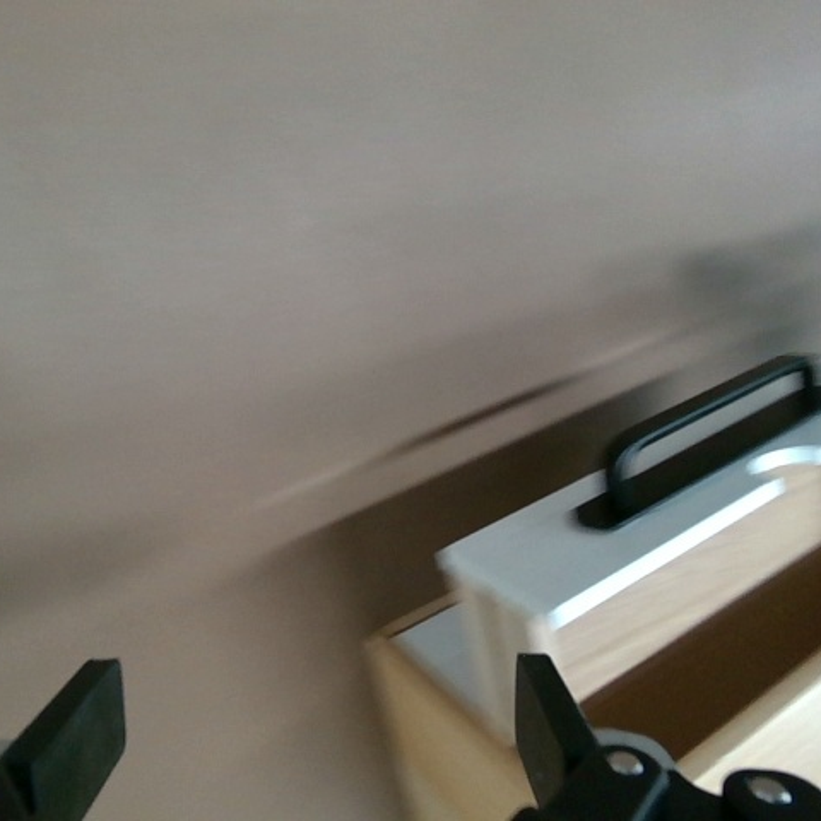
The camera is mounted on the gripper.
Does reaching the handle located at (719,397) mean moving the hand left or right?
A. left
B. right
B.
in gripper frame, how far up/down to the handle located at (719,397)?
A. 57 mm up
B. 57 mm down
A.
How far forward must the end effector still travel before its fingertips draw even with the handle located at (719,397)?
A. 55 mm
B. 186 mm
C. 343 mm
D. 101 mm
B.
